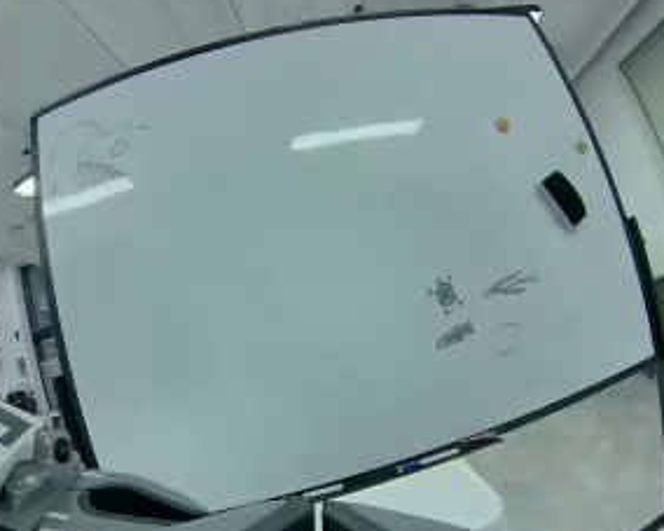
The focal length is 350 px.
Distance from the point at <162, 405> to the point at <118, 518> (inches)?
Answer:
16.1 inches.
How far does the camera sit from the point at <543, 223> (inches)?
Answer:
25.2 inches.
Give me the depth of the point at <590, 422>. (in inches)
Answer:
74.7 inches.
Report the point-to-point distance between the point at <543, 223> and the point at <590, 422>. (in inches)
Answer:
83.5 inches.
